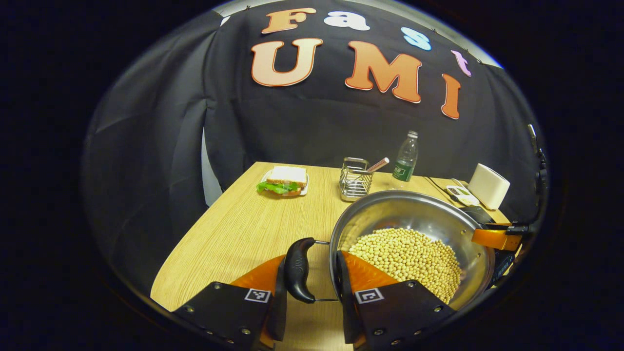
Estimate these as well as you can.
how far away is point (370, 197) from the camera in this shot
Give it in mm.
approx. 222 millimeters
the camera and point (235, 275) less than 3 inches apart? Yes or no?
no
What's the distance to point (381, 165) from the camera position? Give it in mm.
approx. 337 millimeters
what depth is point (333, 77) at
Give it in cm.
approx. 51.9 centimeters
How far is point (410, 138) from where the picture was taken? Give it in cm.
approx. 38.7 centimeters
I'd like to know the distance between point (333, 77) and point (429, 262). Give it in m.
approx. 0.735 meters
